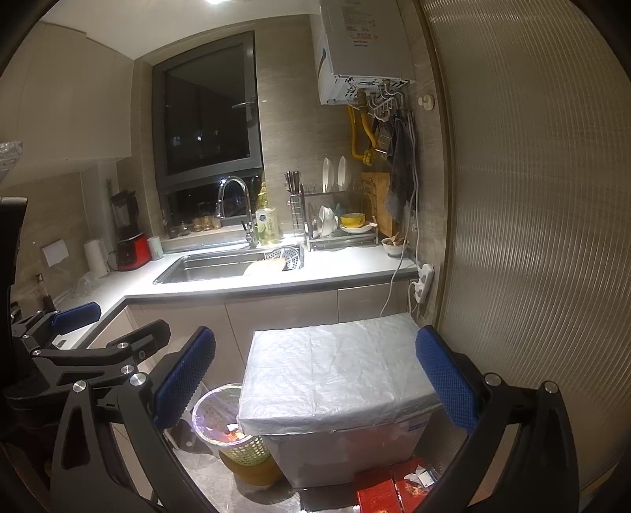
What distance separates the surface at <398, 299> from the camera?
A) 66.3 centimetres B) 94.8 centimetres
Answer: B) 94.8 centimetres
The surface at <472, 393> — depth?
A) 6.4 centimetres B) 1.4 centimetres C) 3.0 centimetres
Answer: A) 6.4 centimetres
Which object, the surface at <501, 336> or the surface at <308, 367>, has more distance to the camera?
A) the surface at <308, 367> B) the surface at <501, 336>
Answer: A) the surface at <308, 367>
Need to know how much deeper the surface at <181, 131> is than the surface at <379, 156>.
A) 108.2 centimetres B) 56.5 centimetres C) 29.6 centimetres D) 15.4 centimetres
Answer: C) 29.6 centimetres
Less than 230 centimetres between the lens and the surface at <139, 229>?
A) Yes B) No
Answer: A) Yes
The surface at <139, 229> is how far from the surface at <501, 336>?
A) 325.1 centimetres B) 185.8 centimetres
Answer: B) 185.8 centimetres
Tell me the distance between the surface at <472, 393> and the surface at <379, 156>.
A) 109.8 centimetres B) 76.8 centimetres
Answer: A) 109.8 centimetres
